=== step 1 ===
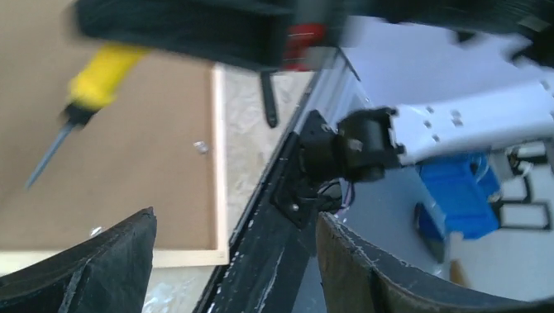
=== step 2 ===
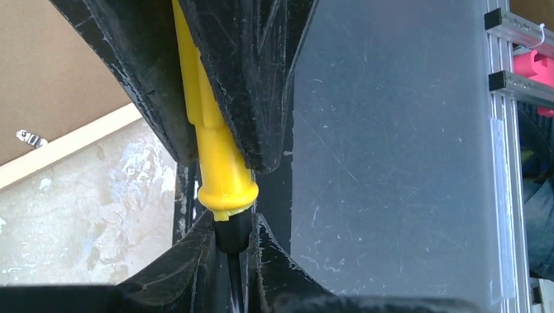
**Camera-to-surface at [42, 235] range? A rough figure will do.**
27 cm

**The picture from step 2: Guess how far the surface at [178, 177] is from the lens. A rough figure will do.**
33 cm

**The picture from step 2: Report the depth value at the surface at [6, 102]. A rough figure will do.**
27 cm

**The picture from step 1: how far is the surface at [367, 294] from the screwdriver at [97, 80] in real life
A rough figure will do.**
13 cm

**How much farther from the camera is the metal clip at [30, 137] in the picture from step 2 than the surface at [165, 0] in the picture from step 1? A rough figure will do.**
14 cm

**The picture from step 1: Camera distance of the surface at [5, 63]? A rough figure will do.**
26 cm

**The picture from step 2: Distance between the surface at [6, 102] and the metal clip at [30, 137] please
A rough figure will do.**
3 cm

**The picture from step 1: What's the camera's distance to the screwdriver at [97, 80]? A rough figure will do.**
15 cm

